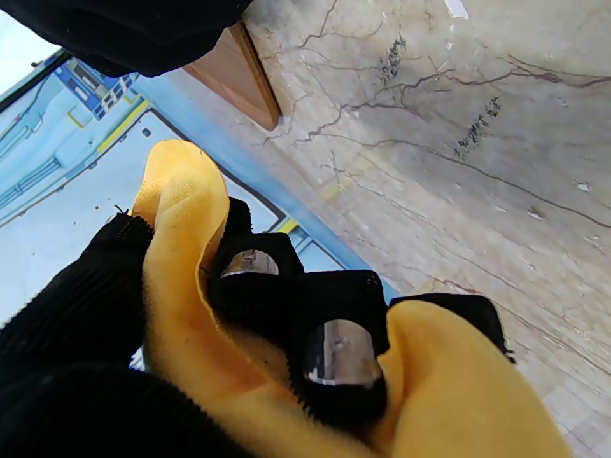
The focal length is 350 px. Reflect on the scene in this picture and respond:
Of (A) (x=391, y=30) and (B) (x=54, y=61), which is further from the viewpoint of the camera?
(B) (x=54, y=61)

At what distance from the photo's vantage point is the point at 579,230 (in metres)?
0.161

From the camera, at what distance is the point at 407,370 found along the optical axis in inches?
2.75

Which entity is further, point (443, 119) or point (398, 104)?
point (398, 104)

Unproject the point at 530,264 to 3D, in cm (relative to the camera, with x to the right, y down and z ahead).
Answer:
(12.6, 2.0, 20.5)

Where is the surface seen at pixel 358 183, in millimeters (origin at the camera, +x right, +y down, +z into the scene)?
(48, -41, 328)

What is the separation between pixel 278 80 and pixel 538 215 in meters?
0.230

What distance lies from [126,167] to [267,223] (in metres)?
0.397

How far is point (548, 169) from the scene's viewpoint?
153mm

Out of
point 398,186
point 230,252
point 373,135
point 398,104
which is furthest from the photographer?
point 398,186

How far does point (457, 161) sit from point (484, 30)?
0.073 meters

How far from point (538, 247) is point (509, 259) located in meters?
0.030

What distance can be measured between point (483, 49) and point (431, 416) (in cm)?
13.5

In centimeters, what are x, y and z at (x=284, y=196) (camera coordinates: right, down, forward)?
(-3.7, -5.4, 59.2)

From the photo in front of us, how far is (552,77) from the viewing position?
0.415 feet

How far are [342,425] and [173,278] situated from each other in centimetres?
4.5

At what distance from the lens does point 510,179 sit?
0.173 metres

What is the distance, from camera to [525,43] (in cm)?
12.6

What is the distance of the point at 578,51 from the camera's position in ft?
0.376

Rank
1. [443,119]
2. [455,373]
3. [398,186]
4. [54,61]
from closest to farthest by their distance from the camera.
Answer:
1. [455,373]
2. [443,119]
3. [398,186]
4. [54,61]

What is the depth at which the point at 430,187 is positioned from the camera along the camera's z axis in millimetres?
235

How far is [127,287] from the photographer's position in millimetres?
68

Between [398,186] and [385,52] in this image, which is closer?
[385,52]
